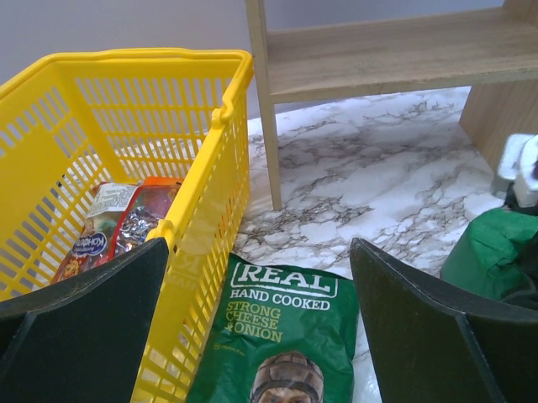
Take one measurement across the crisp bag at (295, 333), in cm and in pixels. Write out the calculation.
True size ≈ 16.7 cm
Opposite edges: (213, 328), (355, 337)
Size in the image = √((355 − 213)² + (337 − 328)²) = 142 px
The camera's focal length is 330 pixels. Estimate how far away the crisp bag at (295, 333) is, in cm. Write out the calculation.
Distance = focal length × true size / size in the image = 330 × 16.7 / 142 = 38.8 cm
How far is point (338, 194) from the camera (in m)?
0.567
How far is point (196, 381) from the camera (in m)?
0.349
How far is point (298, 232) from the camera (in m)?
0.522
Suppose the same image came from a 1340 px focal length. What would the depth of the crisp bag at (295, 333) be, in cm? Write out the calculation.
Distance = focal length × true size / size in the image = 1340 × 16.7 / 142 = 157.6 cm
